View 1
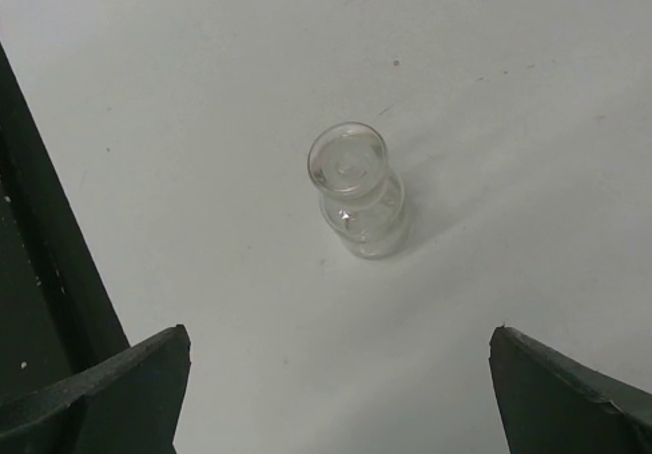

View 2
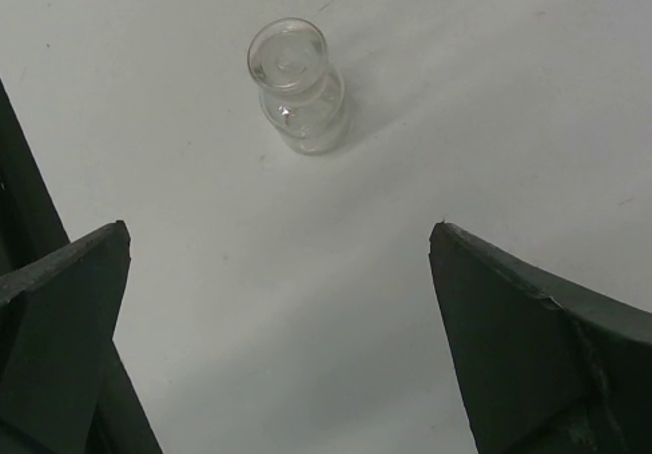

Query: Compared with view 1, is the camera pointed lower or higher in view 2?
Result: lower
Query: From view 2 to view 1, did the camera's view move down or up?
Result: up
